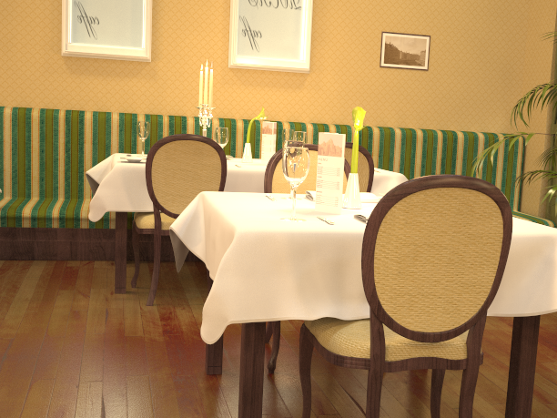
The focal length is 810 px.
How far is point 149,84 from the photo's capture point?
646 centimetres

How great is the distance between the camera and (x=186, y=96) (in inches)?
257

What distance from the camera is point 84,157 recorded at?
6253mm

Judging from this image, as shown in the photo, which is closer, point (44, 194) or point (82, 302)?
point (82, 302)

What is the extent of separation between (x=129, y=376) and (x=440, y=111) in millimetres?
4434

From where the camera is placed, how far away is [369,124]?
684cm

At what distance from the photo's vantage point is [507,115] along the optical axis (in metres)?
7.08

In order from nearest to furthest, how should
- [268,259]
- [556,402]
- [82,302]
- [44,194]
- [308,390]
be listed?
[268,259] → [308,390] → [556,402] → [82,302] → [44,194]

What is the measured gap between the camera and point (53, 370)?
3356mm

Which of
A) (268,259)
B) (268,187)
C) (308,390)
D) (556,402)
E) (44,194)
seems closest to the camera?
(268,259)

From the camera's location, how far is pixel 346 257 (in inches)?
95.1

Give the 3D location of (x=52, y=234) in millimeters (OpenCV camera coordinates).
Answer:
(-1542, 177, 5658)

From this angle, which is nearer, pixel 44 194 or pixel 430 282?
pixel 430 282

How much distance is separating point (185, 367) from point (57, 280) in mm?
1873

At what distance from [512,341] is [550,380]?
92 cm

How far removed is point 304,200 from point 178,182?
1459mm

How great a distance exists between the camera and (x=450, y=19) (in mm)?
6867

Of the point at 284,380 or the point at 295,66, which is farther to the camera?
the point at 295,66

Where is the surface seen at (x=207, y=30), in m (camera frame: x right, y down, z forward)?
(-0.55, -1.41, 6.49)

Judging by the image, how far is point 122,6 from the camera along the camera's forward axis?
6.42m

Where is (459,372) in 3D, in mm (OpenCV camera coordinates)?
(795, 722, 3490)

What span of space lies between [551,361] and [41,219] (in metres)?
3.54

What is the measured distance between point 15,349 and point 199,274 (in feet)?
6.24
